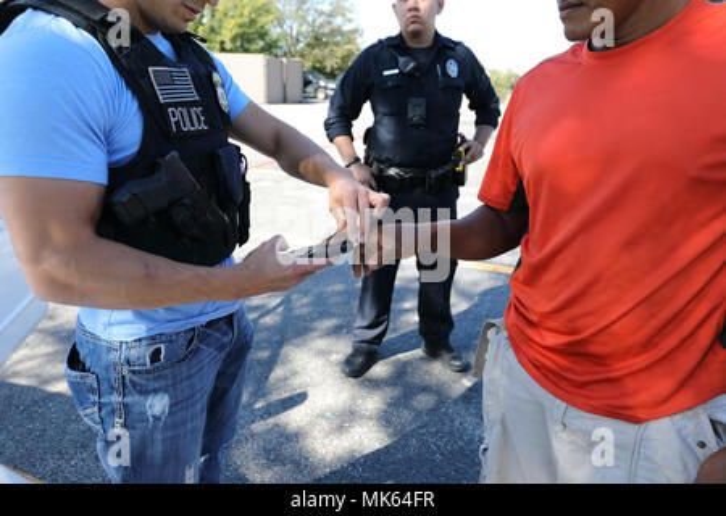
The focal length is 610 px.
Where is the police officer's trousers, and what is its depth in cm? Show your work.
Location: (426, 289)
Edge pixels: (378, 345), (442, 191)
Span in pixels = sqrt((442 - 378)^2 + (345 - 191)^2) = 167 px
True span: about 73.2 cm
Distance from the camera = focal length * true span / span in pixels = 610 * 73.2 / 167 = 267.4 cm
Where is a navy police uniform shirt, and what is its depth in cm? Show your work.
Location: (412, 100)
Edge pixels: (328, 115), (492, 87)
Span in pixels = sqrt((492 - 328)^2 + (115 - 87)^2) = 166 px
True span: about 71.9 cm
Distance from the camera = focal length * true span / span in pixels = 610 * 71.9 / 166 = 264.2 cm
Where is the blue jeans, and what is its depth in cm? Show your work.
Location: (162, 399)
Edge pixels: (89, 424), (244, 368)
Span in pixels = sqrt((244 - 89)^2 + (424 - 368)^2) = 165 px
True span: about 35.4 cm
Distance from the camera = focal length * true span / span in pixels = 610 * 35.4 / 165 = 130.9 cm
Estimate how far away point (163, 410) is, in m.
1.295
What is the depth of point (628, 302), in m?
1.159
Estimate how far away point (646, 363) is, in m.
1.157
